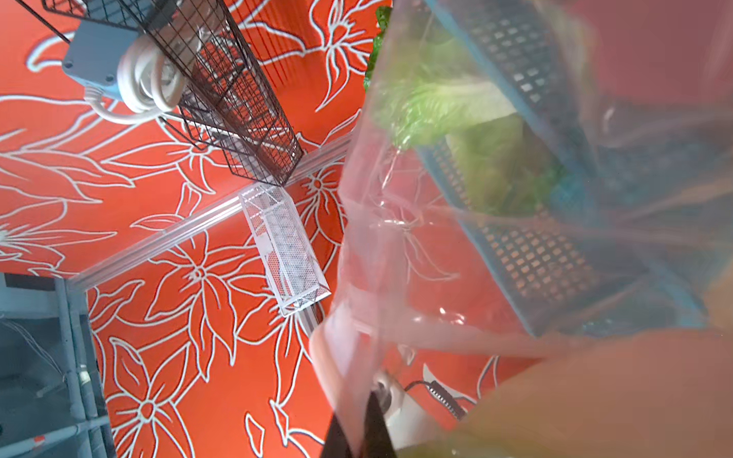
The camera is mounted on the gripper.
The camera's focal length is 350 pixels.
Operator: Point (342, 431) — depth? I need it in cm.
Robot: Approximately 7.9 cm.
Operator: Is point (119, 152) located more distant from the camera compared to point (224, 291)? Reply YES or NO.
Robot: NO.
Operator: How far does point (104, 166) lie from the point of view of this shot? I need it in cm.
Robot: Approximately 58.0 cm.
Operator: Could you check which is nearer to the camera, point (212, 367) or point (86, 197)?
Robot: Point (86, 197).
